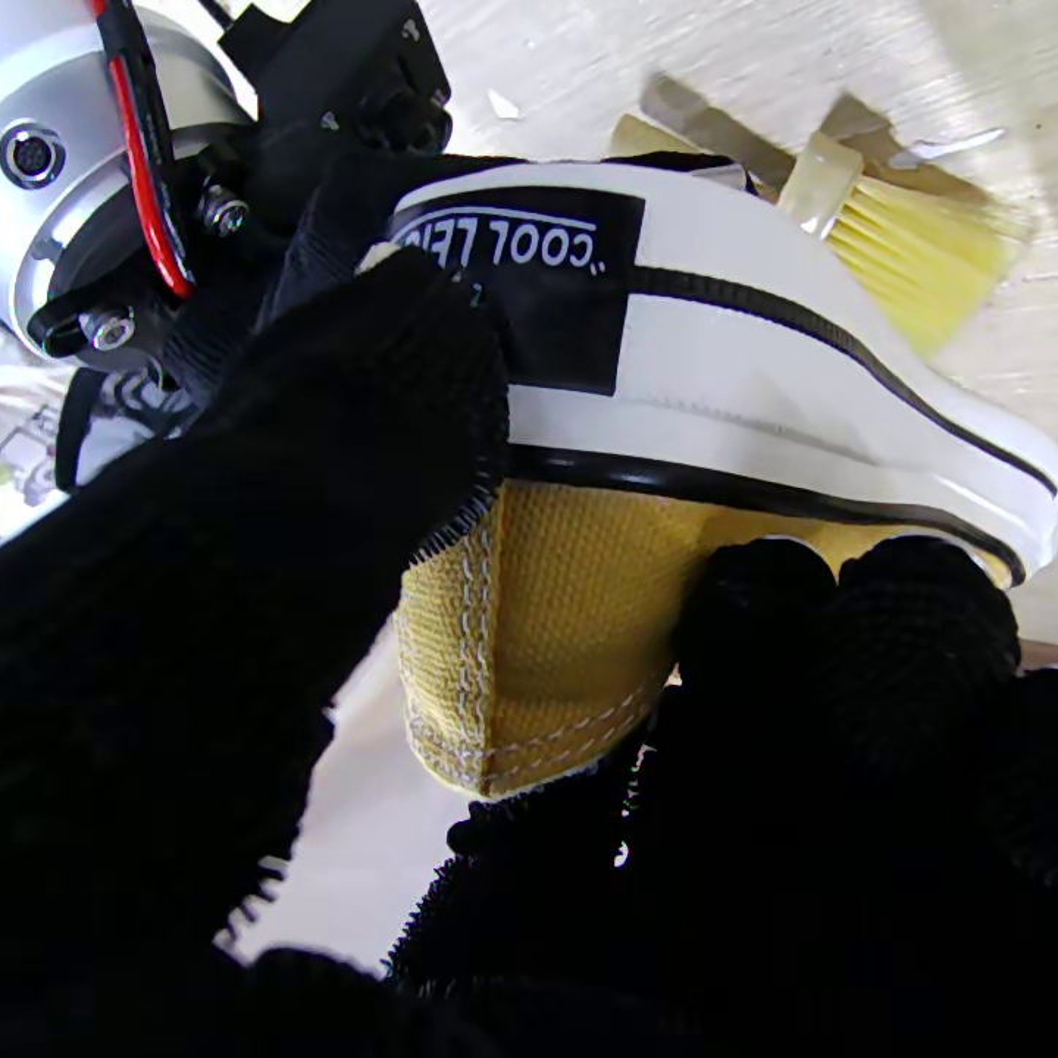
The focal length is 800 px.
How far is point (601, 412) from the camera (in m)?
0.103
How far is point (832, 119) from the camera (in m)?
0.281
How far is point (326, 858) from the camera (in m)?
0.818
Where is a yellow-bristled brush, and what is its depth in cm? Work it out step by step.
Position in the image: (927, 247)
Edges: (808, 146), (986, 297)
Size in the image = √((986 − 808)² + (297 − 146)²) = 233 px
True size ≈ 8.5 cm
Depth = focal length × true size / size in the image = 800 × 8.5 / 233 = 29.2 cm
